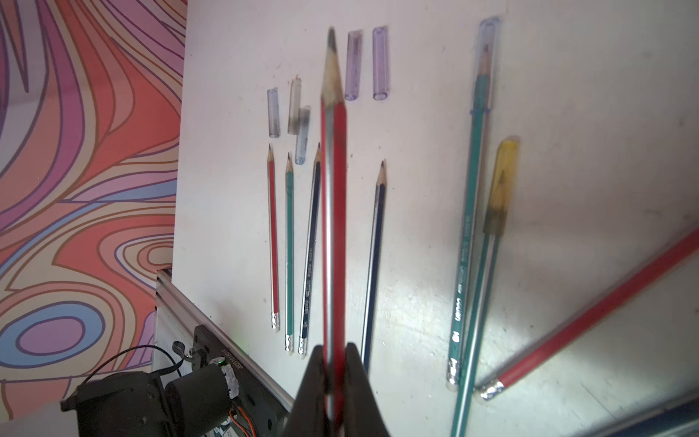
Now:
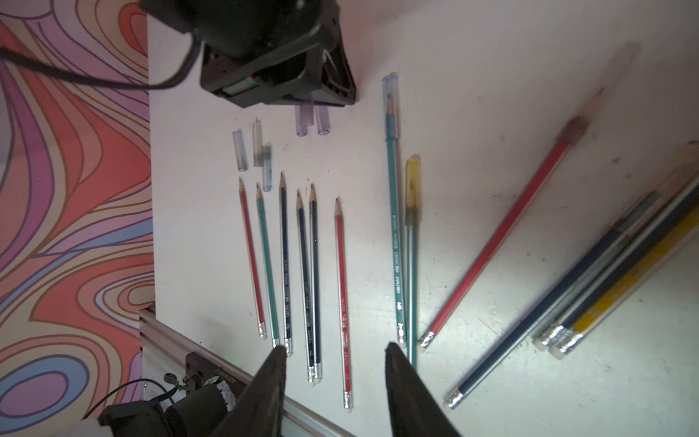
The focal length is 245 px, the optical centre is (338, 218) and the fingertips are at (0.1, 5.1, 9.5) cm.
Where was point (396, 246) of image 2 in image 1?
[464, 259]
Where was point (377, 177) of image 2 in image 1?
[449, 161]
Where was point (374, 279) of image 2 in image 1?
[422, 294]
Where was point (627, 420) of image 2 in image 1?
out of view
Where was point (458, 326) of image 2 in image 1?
[544, 384]
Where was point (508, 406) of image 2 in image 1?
out of view
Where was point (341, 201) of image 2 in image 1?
[388, 187]
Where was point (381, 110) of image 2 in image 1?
[470, 69]
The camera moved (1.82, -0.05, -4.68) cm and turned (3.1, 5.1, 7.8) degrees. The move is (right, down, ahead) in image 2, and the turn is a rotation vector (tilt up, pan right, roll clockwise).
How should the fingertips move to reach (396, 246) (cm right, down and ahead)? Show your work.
Match in image 1: (464, 259)
Lens distortion: small
With the camera's turn undone = (464, 259) rotated by (-3.1, -5.1, -7.8) degrees = (444, 255)
Shift in x = 444 - 396 = 48 px
Pixels from centre = 444 - 338 = 106 px
Depth = (focal length * move right - pixels from centre * move ahead) / shift = (245 * 1.82 - 106 * (-4.68)) / 48 = (445.9 - (-496.08)) / 48 = 941.98 / 48 = 19.6 cm
Right of the camera = (x - centre x) * depth / focal length = (396 - 338) * 19.6 / 245 = 4.6 cm
Down from the camera = (y - centre y) * depth / focal length = (246 - 218) * 19.6 / 245 = 2.2 cm
Offset = (right, down, depth) - fingertips = (4.6, 2.2, 19.6) - (0.1, 5.1, 9.5) = (4.5, -2.9, 10.1) cm
Between the fingers? no
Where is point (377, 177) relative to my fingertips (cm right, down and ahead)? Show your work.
Match in image 1: (449, 161)
Lens distortion: small
With the camera's turn undone = (449, 161) rotated by (-3.1, -5.1, -7.8) degrees = (415, 164)
Shift in x = 415 - 377 = 38 px
Pixels from centre = 415 - 338 = 77 px
Depth = (focal length * move right - pixels from centre * move ahead) / shift = (245 * 1.82 - 77 * (-4.68)) / 38 = (445.9 - (-360.36)) / 38 = 806.26 / 38 = 21.2 cm
Right of the camera ≈ 3.4 cm
Down from the camera ≈ -3.3 cm
Offset = (right, down, depth) - fingertips = (3.4, -3.3, 21.2) - (0.1, 5.1, 9.5) = (3.3, -8.4, 11.7) cm
Between the fingers? no
